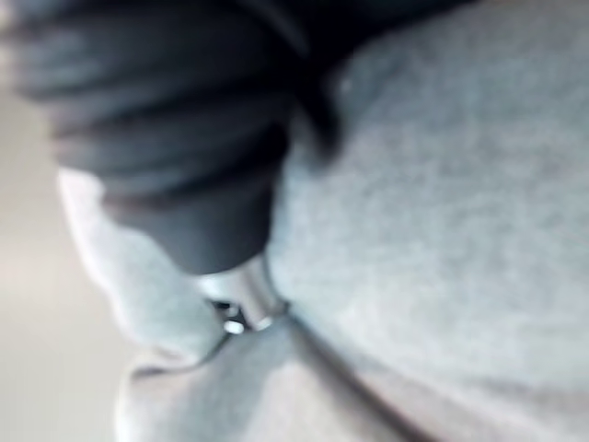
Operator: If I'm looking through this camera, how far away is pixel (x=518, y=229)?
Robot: 40 millimeters
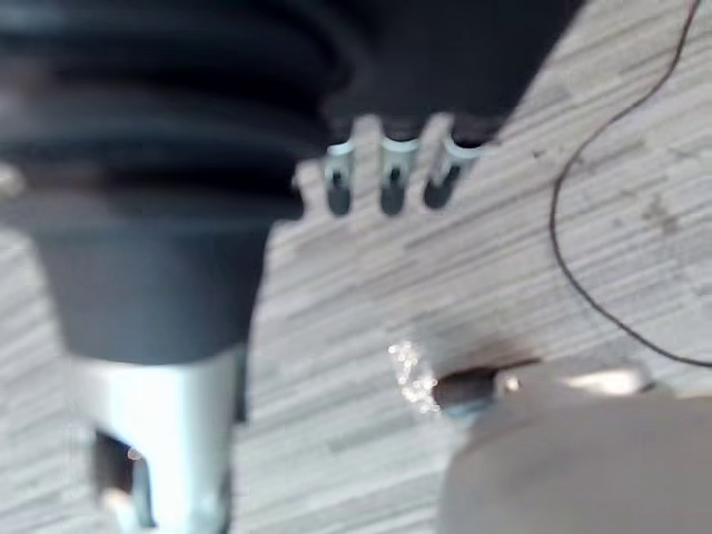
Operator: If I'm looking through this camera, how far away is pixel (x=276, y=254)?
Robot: 685 millimeters
